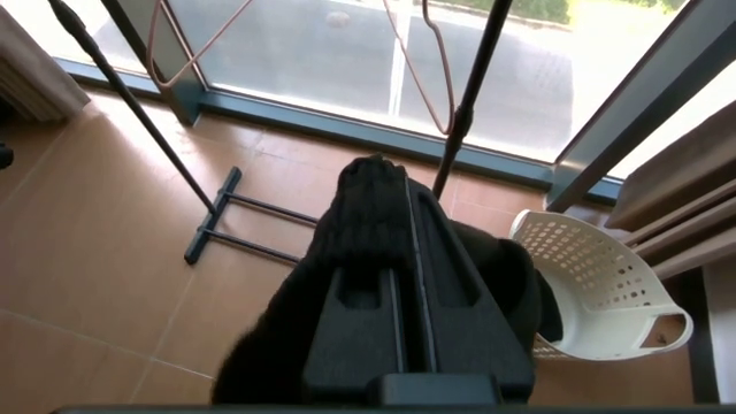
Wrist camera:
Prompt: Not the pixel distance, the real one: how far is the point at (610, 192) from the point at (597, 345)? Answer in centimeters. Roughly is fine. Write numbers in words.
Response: Sixty-two centimetres.

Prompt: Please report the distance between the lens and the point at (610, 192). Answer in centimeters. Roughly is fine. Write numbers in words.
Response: One hundred thirty-eight centimetres.

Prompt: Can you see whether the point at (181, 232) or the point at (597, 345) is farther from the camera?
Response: The point at (181, 232).

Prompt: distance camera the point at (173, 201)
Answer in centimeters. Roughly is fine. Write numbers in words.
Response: One hundred thirty-eight centimetres.

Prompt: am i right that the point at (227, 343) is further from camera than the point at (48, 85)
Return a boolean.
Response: False

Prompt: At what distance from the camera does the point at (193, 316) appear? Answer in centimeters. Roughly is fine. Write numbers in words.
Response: One hundred nineteen centimetres.

